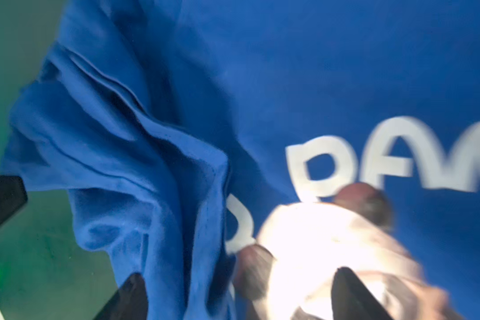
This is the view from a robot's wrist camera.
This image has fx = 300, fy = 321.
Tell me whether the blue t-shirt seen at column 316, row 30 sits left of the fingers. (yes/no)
no
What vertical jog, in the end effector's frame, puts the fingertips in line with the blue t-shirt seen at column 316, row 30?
up 6.2 cm
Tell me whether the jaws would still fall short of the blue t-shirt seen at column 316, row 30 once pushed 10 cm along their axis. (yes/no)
no
